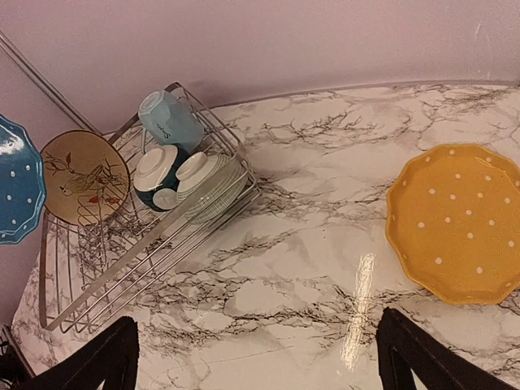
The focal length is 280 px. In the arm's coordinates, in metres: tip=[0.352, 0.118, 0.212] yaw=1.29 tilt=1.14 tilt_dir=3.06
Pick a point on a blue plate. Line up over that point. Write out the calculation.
Blue plate: at (22, 184)
Spot straight below the gripper: (337, 353)
Gap right in the image ≈ -0.355 m
Gap up in the image ≈ 0.182 m
Image right, in the arm's axes = (cos(yaw), sin(yaw)) = (cos(1.29), sin(1.29)) = (0.277, 0.961)
Image up, in the arm's axes = (-sin(yaw), cos(yaw)) = (-0.961, 0.277)
Move = gap right * image right + gap up * image up = -0.355 * (0.277, 0.961) + 0.182 * (-0.961, 0.277) = (-0.273, -0.291) m
New position = tip + move = (0.352, 0.118) + (-0.273, -0.291) = (0.079, -0.173) m
Distance to move = sqrt((-0.273)^2 + (-0.291)^2) = 0.399 m
Lined up before the move (within 0.02 m)? 0.399 >= 0.02, so no
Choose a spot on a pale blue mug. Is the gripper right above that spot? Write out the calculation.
Pale blue mug: at (165, 118)
Spot straight below the gripper: (337, 353)
Gap right in the image ≈ -0.197 m
Gap up in the image ≈ 0.344 m
Image right, in the arm's axes = (cos(yaw), sin(yaw)) = (cos(1.29), sin(1.29)) = (0.277, 0.961)
Image up, in the arm's axes = (-sin(yaw), cos(yaw)) = (-0.961, 0.277)
Move = gap right * image right + gap up * image up = -0.197 * (0.277, 0.961) + 0.344 * (-0.961, 0.277) = (-0.385, -0.094) m
New position = tip + move = (0.352, 0.118) + (-0.385, -0.094) = (-0.033, 0.024) m
Distance to move = sqrt((-0.385)^2 + (-0.094)^2) = 0.396 m
Lined up (within 0.02 m)? 0.396 >= 0.02, so no
